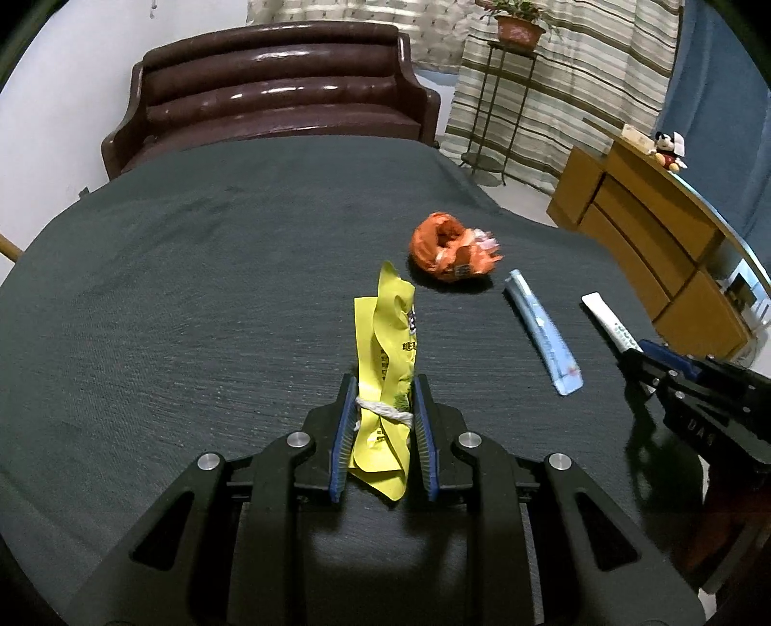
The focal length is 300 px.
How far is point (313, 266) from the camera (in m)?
0.195
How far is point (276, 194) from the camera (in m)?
0.249
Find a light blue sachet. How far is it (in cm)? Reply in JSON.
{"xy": [542, 332], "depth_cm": 16.7}
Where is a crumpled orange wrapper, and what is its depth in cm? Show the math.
Location: (448, 248)
Opposite edges: (413, 233), (493, 269)
Size in pixels = sqrt((493 - 413)^2 + (269 - 233)^2) = 88 px
Physical size: about 5.8 cm
Depth = focal length * physical size / size in pixels = 300 * 5.8 / 88 = 19.8 cm
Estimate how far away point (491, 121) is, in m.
1.600
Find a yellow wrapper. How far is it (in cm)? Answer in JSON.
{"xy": [388, 347], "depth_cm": 11.2}
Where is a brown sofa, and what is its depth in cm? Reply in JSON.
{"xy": [270, 101], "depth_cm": 135.3}
